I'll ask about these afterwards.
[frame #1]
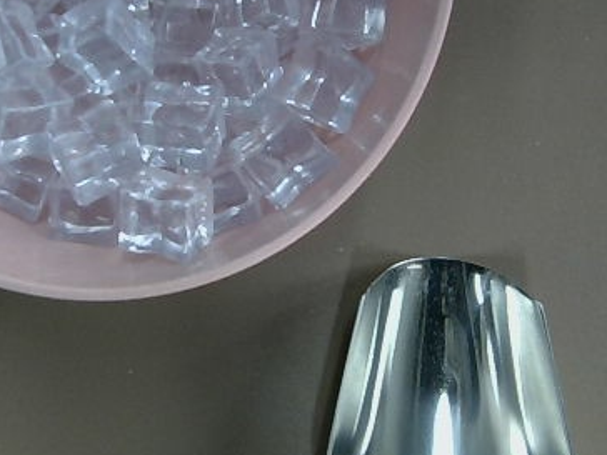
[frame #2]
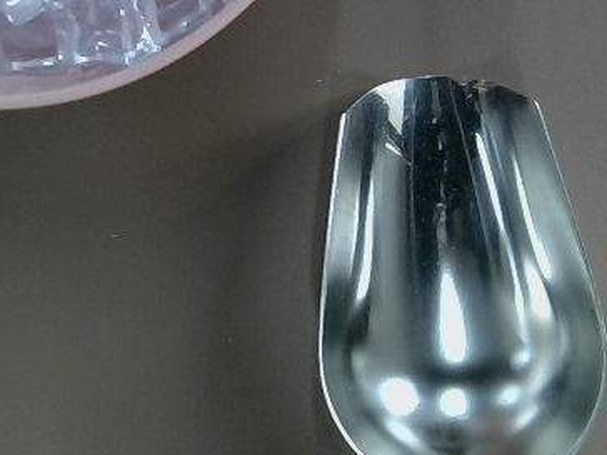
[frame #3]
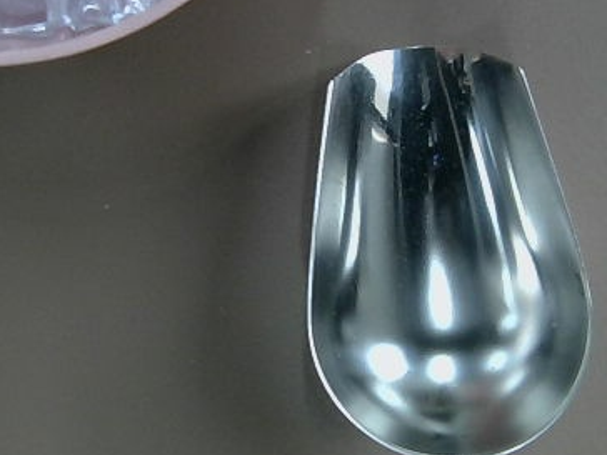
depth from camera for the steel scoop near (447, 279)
roughly 28.4 cm
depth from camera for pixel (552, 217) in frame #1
roughly 31.5 cm
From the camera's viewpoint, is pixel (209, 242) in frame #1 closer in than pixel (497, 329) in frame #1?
yep
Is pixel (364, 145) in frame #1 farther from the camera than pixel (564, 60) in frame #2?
nope
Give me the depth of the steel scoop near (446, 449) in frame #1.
roughly 30.1 cm
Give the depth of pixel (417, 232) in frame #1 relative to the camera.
roughly 31.5 cm
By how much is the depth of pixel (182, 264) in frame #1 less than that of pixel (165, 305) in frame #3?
8.2 cm
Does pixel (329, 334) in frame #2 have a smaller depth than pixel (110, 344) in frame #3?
yep
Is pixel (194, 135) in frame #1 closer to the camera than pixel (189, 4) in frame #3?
yep
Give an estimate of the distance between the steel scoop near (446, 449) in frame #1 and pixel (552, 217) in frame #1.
roughly 10.2 cm
